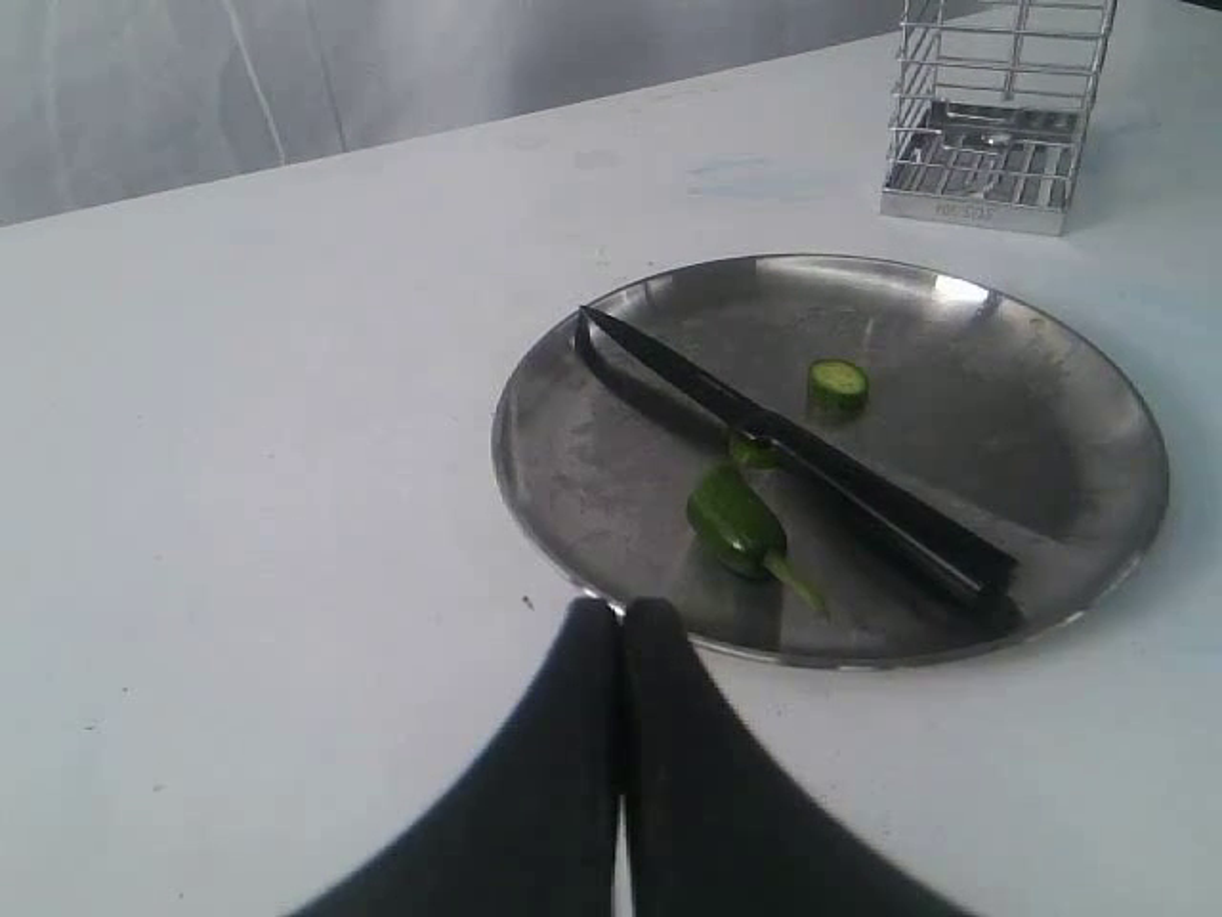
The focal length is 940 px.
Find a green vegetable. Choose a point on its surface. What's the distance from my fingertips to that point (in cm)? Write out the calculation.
Where the fingertips would meet: at (621, 667), depth: about 12.0 cm
Green vegetable: at (732, 520), depth: about 32.6 cm
Forward = object depth - fingertip depth = 32.6 - 12.0 = 20.6 cm
Right of the fingertips: about 4.1 cm
Down from the fingertips: about 0.4 cm
Straight-line distance = sqrt(forward^2 + right^2 + down^2) = sqrt(20.6^2 + 4.1^2 + 0.4^2) = 21.0 cm
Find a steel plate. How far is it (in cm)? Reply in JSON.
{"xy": [999, 415], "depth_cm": 38.6}
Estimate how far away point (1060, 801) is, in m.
0.252
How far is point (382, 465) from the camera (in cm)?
38.9
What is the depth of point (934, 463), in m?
0.364
